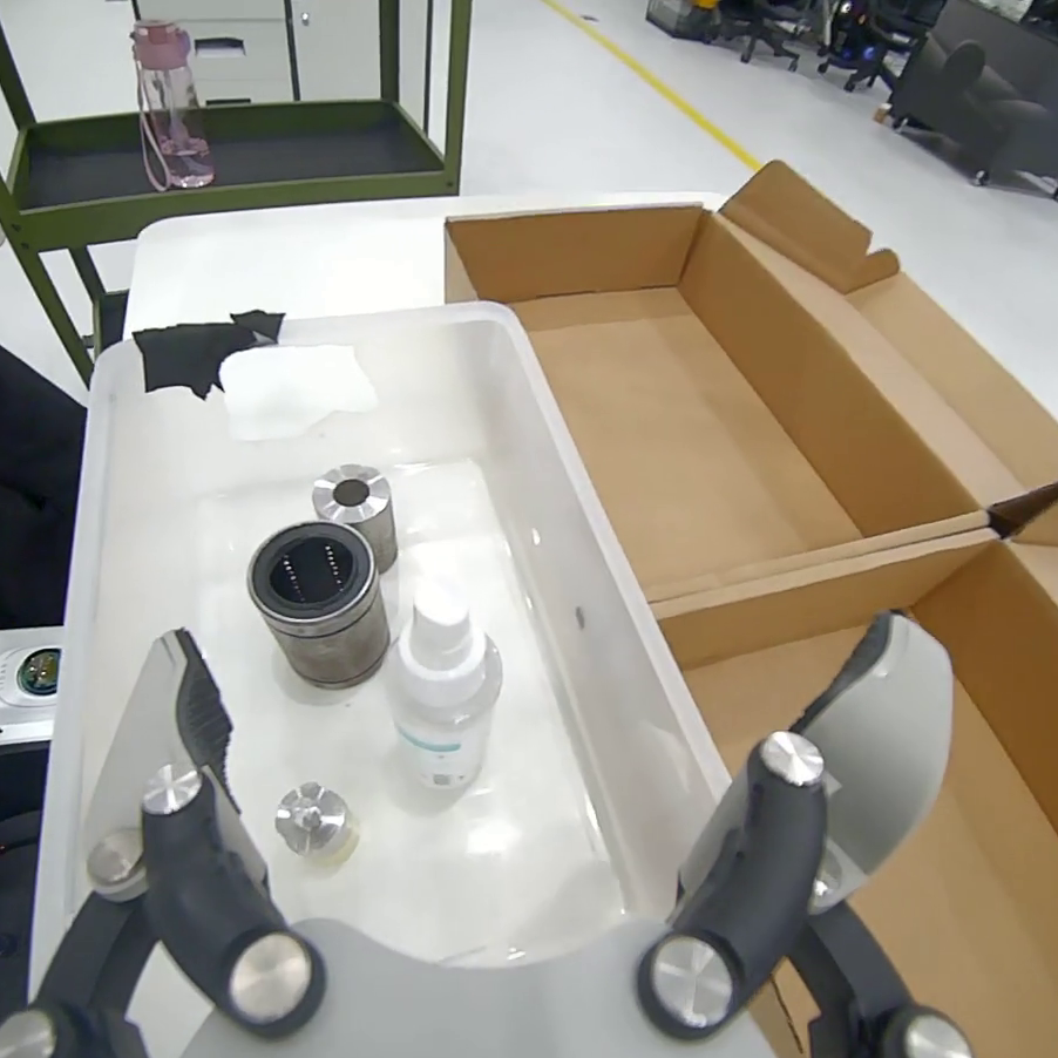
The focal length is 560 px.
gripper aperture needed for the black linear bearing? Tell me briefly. About 1.8 in.
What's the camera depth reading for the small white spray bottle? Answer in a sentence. It's roughly 6.6 in from the lens.
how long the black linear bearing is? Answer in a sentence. My estimate is 3.0 in.
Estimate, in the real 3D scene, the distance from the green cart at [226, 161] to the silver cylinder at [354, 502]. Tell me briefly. Best guess: 39.8 in.
